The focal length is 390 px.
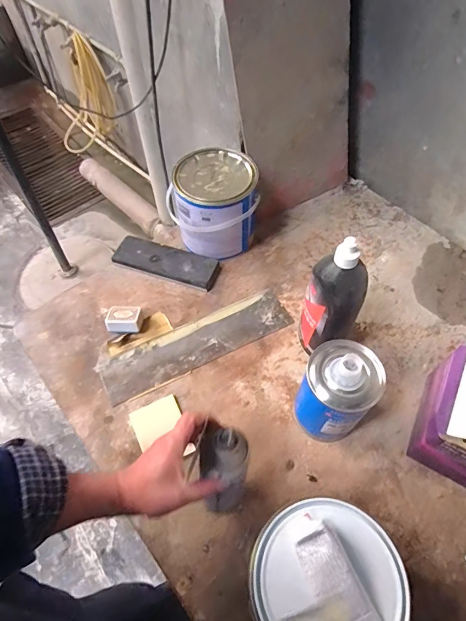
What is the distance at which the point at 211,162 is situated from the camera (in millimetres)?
728

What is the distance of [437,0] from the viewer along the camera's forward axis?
0.626 m

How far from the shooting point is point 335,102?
0.763 meters

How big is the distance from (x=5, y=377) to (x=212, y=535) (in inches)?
46.74

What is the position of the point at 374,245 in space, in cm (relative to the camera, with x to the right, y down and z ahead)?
(28.9, -13.3, 80.3)

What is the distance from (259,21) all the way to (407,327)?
0.560 metres

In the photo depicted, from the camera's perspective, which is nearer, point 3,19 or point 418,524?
point 418,524

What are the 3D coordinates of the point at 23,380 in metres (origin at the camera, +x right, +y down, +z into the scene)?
(-0.743, 0.248, 1.404)

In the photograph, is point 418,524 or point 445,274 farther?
point 445,274

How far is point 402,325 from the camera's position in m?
0.706

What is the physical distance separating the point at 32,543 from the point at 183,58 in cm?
88.0

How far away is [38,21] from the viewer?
169.3cm

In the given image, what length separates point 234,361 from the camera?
681 mm

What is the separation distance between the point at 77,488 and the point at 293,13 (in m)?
0.745

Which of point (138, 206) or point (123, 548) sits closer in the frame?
point (123, 548)

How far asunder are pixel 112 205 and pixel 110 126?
346mm

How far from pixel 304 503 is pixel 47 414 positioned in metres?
1.185

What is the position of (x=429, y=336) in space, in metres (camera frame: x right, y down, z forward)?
(0.346, 0.045, 0.694)

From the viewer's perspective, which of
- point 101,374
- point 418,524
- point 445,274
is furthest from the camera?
point 445,274

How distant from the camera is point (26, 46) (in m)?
2.033

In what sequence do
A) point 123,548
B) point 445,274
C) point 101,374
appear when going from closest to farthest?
point 101,374 < point 445,274 < point 123,548

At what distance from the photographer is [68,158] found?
2.011 meters

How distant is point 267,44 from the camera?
25.52 inches
